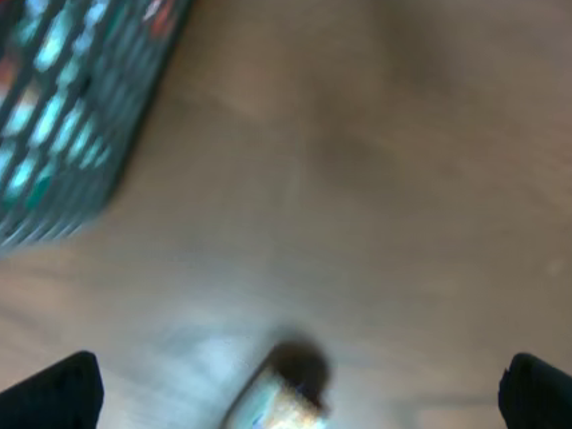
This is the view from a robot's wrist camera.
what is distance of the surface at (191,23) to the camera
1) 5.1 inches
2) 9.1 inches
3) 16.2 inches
3) 16.2 inches
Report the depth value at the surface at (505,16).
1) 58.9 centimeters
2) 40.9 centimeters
2) 40.9 centimeters
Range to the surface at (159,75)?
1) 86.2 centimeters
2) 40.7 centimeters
2) 40.7 centimeters
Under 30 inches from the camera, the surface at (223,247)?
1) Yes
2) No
1) Yes
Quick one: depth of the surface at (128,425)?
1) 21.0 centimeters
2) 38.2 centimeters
2) 38.2 centimeters
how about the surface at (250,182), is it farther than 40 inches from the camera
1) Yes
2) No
2) No
